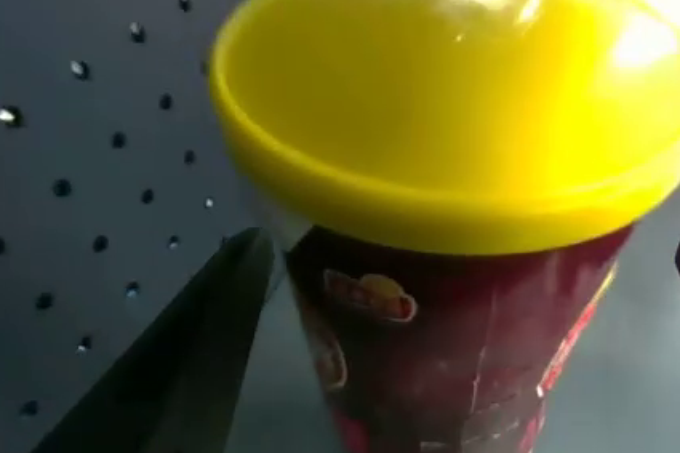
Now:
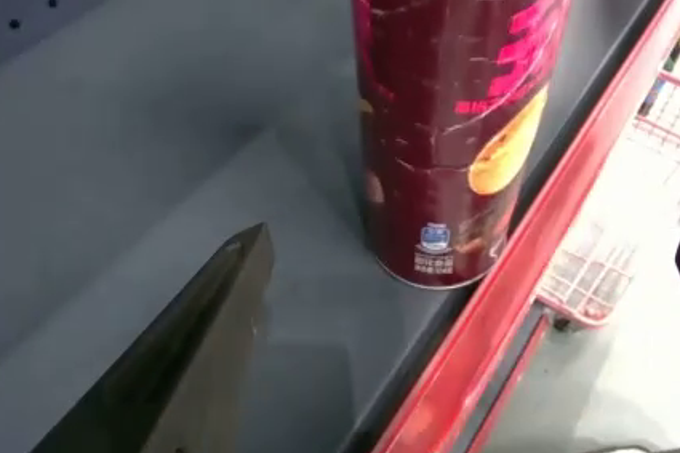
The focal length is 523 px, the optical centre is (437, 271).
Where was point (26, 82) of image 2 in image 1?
out of view
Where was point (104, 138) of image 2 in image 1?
out of view
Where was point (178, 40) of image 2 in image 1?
out of view
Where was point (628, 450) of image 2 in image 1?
out of view
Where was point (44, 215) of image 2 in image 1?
out of view
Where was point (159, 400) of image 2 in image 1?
on the gripper
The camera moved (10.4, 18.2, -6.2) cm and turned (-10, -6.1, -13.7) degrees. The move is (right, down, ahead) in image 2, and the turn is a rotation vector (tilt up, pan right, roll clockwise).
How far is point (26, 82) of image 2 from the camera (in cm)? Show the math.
Match in image 1: out of view, so can't triangulate
Depth ≈ 28.7 cm
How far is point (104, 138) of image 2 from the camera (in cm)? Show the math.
Match in image 1: out of view, so can't triangulate
Depth ≈ 27.0 cm
